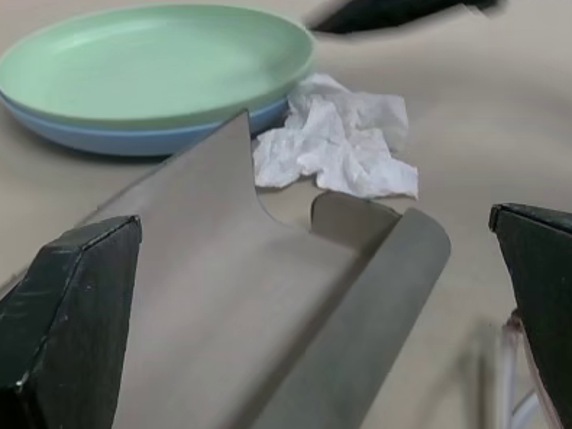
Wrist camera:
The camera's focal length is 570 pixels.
Question: point (223,193) or point (54,332) nearer to camera
Answer: Point (54,332)

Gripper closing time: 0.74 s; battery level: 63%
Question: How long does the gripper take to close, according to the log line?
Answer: The gripper takes 0.74 s to close.

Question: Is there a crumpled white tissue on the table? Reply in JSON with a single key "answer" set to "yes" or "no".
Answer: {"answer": "yes"}

Question: Which would the camera see as farther away: the light blue plate @ (133,136) or point (9,247)?
Answer: The light blue plate @ (133,136)

Question: Report the depth value at point (239,173).
Answer: 23.0 cm

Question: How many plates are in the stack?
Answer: Two plates

Question: So how far is point (223,193) from the light blue plate @ (133,136)?
Answer: 7.9 cm

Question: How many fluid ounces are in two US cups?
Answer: There are 16 US fluid ounces in two US cups.

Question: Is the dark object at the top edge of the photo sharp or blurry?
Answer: Blurry

